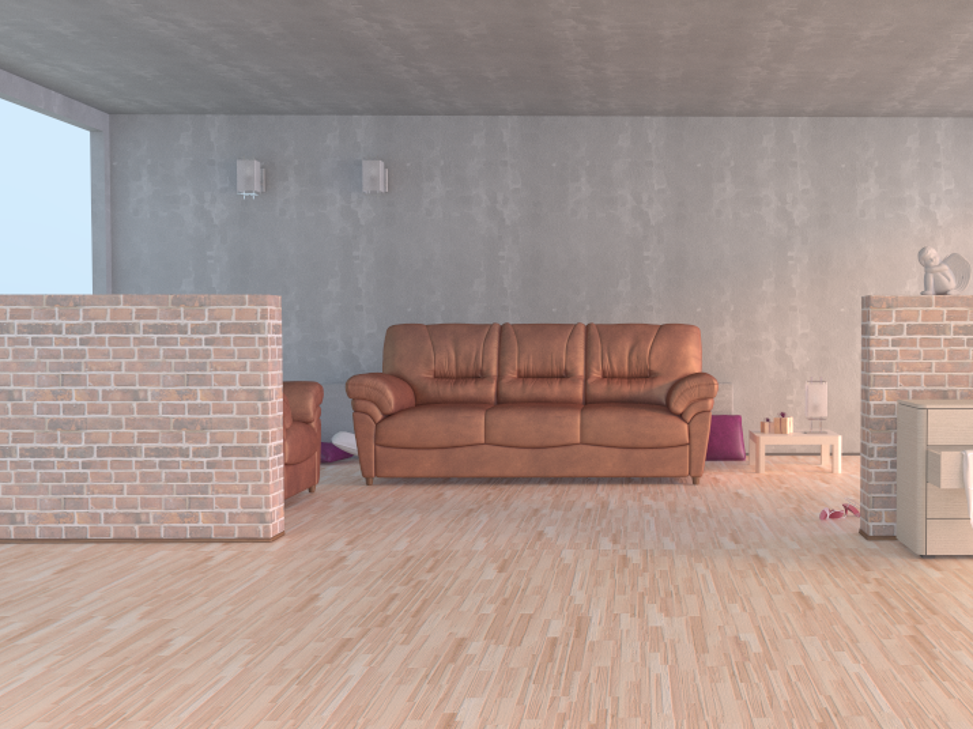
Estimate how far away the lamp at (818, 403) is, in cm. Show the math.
Edge pixels: (816, 380), (816, 432)
True size ≈ 34.6 cm
Apparent size = 432 - 380 = 52 px
Focal length ≈ 1210 px
Depth = focal length · true size / apparent size = 1210 · 34.6 / 52 = 805.1 cm
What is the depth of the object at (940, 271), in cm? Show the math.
Edge pixels: (919, 264), (969, 264)
True size ≈ 21.7 cm
Apparent size = 969 - 919 = 50 px
Depth = focal length · true size / apparent size = 1210 · 21.7 / 50 = 525.1 cm
